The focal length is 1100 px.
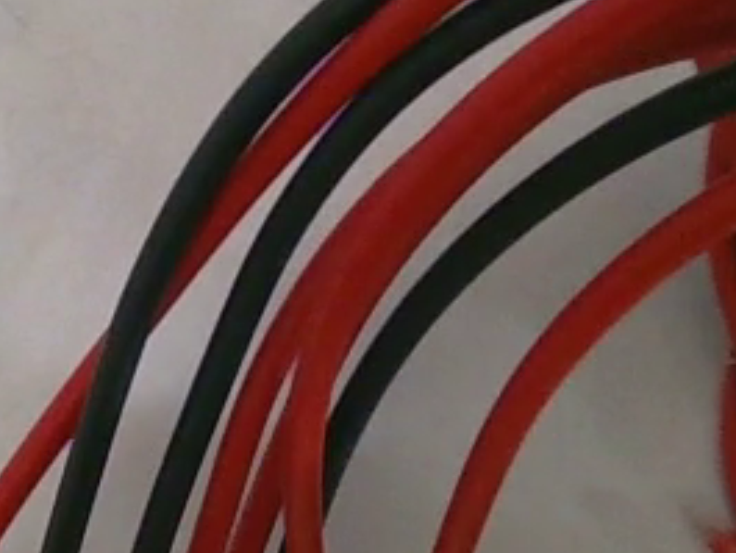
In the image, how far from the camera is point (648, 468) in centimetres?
12.5

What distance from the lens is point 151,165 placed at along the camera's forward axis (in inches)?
4.96

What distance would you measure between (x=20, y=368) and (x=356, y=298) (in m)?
0.055

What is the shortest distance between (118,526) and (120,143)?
44 mm

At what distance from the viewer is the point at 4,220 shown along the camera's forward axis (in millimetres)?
123

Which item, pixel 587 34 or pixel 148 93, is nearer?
pixel 587 34

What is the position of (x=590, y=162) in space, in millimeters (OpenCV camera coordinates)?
(17, -9, 90)

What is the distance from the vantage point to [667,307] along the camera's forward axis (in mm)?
128

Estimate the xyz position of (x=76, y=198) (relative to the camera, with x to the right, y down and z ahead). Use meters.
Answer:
(-0.034, -0.009, 0.125)

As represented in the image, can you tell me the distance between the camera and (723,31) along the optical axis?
7.9 centimetres

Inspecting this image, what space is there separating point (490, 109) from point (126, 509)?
66mm

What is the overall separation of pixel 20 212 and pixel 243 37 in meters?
0.033

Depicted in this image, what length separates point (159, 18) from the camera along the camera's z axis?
0.423 feet

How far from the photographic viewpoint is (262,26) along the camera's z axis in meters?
0.130

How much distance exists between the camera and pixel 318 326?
3.32 inches

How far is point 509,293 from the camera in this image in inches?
4.99

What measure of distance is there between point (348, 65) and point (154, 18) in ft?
0.175

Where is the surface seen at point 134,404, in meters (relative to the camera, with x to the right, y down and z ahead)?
(-0.026, 0.014, 0.121)
